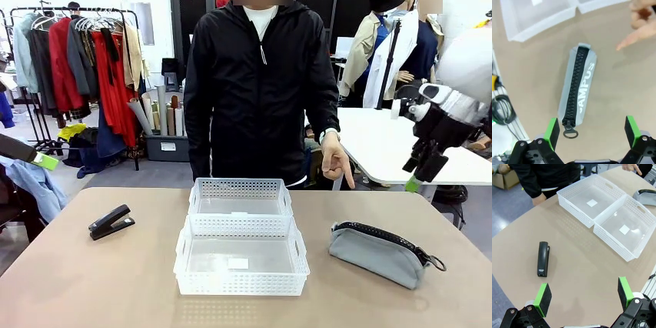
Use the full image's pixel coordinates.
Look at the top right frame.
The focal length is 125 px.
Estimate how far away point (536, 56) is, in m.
0.354
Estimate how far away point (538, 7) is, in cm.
33.9
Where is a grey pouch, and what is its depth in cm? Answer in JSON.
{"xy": [577, 82], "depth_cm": 27.1}
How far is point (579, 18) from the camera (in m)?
0.351
